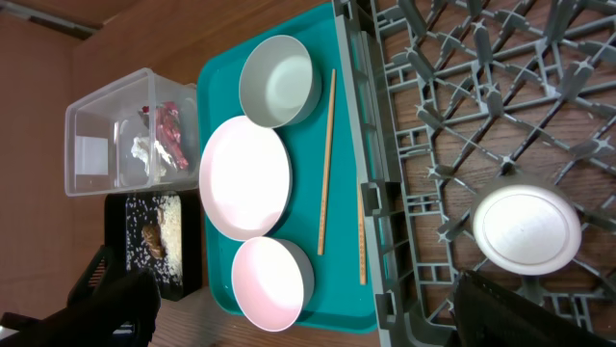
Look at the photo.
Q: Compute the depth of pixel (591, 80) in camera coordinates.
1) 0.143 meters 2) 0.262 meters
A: 2
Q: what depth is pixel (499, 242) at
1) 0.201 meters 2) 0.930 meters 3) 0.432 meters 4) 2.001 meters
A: 1
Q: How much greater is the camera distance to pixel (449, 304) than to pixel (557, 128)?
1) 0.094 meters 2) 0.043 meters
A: 2
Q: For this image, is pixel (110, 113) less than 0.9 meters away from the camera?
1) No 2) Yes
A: 2
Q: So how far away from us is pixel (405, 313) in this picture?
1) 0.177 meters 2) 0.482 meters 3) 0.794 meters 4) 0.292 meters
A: 4
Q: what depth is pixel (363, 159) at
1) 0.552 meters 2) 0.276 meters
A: 2
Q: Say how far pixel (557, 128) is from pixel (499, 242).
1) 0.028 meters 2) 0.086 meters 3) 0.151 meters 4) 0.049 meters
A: 3
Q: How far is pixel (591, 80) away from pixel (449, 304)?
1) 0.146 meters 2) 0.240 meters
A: 2
